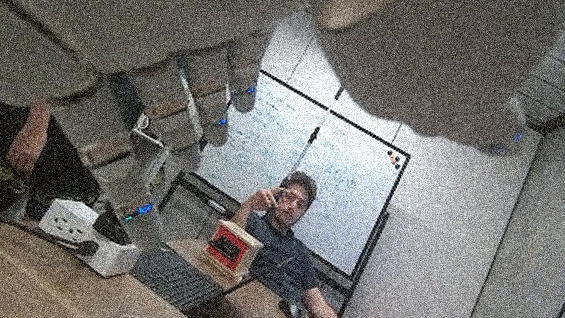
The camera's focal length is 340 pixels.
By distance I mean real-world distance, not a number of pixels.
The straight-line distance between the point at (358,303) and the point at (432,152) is 105 cm.
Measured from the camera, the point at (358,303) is 218 cm away.
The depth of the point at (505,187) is 220 cm.
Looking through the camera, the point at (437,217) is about 220 cm away.
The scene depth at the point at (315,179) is 208 cm.
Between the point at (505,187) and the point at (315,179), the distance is 129 cm.
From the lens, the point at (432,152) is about 227 cm away.
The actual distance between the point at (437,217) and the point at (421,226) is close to 12 cm.
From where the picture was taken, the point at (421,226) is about 220 cm away.
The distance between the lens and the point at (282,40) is 250 cm.
